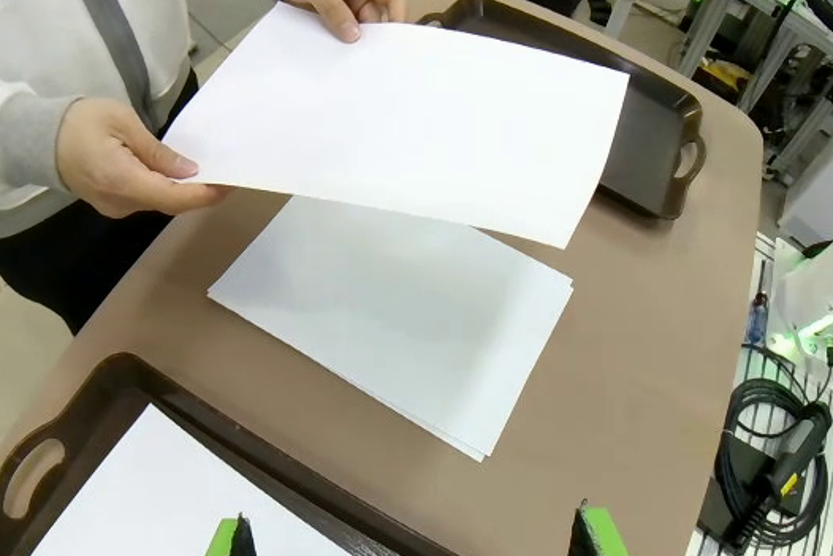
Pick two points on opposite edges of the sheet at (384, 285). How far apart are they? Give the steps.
Actual size ≈ 29.2 cm
Edges: (275, 220), (529, 372)
Apparent size = √((529 − 275)² + (372 − 220)²) = 296 px
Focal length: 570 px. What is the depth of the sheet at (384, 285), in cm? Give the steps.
Depth = focal length × actual size / apparent size = 570 × 29.2 / 296 = 56.2 cm
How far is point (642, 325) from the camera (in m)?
0.558
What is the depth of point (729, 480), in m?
0.626
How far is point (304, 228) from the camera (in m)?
0.560
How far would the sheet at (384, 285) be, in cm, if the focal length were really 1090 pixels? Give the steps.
Depth = focal length × actual size / apparent size = 1090 × 29.2 / 296 = 107.5 cm
